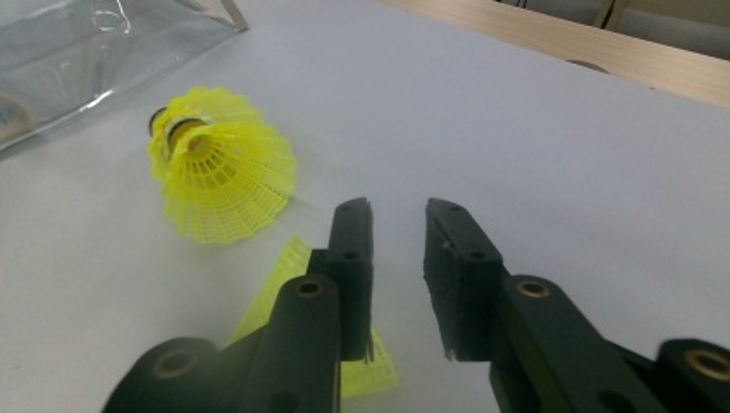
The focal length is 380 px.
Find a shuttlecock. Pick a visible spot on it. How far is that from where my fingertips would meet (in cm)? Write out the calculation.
Where the fingertips would meet: pixel (394, 227), depth ~ 11.2 cm
Shuttlecock: pixel (224, 166), depth ~ 21.6 cm
Ahead = object depth - fingertip depth = 21.6 - 11.2 = 10.4 cm
Right of the fingertips ~ -8.9 cm
Down from the fingertips ~ -3.0 cm
Total distance = sqrt(ahead**2 + right**2 + down**2) = sqrt(10.4**2 + (-8.9)**2 + (-3.0)**2) = 14.0 cm
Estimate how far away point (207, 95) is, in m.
0.190
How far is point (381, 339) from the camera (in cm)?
16.3
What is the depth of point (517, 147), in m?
0.228
